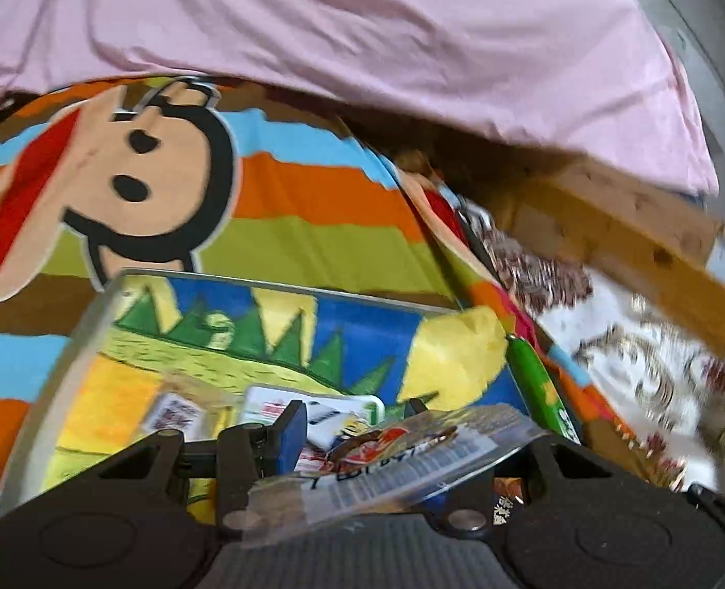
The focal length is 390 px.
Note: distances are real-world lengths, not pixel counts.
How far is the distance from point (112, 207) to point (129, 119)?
0.441 feet

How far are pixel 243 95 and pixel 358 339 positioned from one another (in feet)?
1.204

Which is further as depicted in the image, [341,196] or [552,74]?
[552,74]

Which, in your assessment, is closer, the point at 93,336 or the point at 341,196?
the point at 93,336

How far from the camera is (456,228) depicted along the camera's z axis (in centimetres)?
46.7

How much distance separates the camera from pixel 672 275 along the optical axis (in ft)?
1.140

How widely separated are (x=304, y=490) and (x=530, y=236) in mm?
631

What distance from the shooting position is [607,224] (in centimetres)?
44.4

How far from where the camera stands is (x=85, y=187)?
29.6cm

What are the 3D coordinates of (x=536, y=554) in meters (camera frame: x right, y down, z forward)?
(0.027, 0.040, 0.045)

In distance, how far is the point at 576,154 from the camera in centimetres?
52.0

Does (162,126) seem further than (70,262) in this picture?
Yes

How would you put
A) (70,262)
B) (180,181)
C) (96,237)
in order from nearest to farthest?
(70,262) → (96,237) → (180,181)

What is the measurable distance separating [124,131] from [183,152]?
0.265ft

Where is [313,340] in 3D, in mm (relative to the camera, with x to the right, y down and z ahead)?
(-39, 37, 305)

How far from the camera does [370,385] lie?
11.32 inches

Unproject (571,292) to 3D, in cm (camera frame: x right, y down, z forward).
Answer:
(24.3, -0.5, 39.7)

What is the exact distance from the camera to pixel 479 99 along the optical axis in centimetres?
50.5

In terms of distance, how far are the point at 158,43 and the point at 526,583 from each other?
2.130 ft

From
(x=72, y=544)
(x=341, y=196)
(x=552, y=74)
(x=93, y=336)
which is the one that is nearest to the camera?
(x=72, y=544)

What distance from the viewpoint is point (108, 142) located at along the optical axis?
329 mm

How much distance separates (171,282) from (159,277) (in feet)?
0.038

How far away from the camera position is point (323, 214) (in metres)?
0.391
